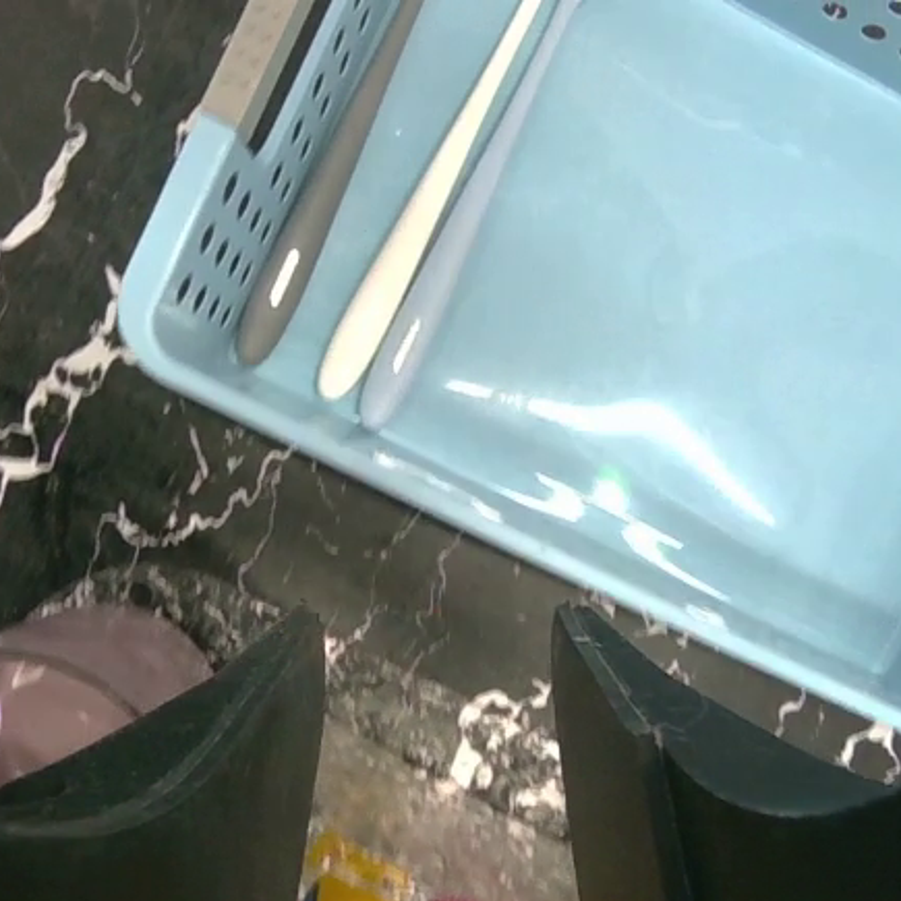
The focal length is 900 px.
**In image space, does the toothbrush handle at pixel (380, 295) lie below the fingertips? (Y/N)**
N.

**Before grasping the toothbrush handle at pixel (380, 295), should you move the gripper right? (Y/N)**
N.

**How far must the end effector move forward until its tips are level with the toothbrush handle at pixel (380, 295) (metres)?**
Approx. 0.170 m.

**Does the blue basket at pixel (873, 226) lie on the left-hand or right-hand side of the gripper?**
Right.

